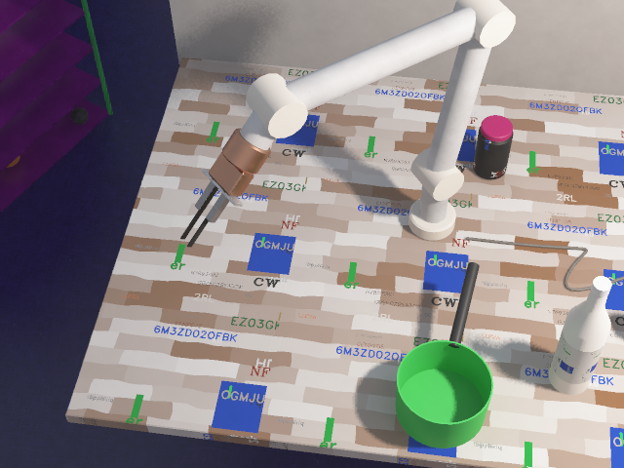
From the lens, the bottle at (581, 341) is about 1.76 metres away.
From the lens, the jar at (492, 147) is about 2.14 metres away.
From the lens, the surface at (508, 140) is about 2.14 metres away.
From the lens, the surface at (483, 165) is about 2.19 metres away.
From the lens, the pot at (445, 384) is about 1.91 metres away.
